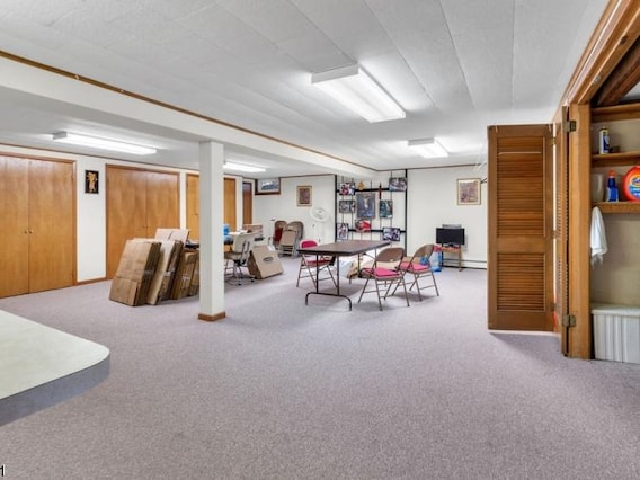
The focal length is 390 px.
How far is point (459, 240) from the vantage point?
8.27 m

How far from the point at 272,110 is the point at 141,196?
15.3 feet

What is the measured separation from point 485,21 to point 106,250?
6.89m

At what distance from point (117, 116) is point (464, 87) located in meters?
3.02

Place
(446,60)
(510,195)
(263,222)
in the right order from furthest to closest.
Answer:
(263,222) > (510,195) > (446,60)

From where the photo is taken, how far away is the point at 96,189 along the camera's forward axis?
6706 mm

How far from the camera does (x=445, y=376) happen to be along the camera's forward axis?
2932 millimetres

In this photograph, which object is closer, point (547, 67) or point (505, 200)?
point (547, 67)

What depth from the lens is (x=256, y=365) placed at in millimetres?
3124

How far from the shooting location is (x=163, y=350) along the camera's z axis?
11.3 ft

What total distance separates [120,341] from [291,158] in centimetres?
346

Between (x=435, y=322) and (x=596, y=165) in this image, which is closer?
(x=596, y=165)

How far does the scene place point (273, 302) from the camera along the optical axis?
5300mm

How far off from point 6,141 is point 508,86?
21.0ft

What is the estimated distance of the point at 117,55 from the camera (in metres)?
2.58

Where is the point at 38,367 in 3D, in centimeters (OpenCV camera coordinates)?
(-64, 29, 85)

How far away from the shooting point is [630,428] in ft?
7.33

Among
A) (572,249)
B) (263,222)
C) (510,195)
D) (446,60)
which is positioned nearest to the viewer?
(446,60)

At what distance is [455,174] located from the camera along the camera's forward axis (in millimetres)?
8620

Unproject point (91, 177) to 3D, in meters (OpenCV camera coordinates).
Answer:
(-3.99, -1.09, 6.61)

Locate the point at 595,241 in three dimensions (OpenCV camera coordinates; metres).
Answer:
(2.20, 0.01, 3.17)

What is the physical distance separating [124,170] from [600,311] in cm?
737

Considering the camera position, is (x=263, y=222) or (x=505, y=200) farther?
(x=263, y=222)
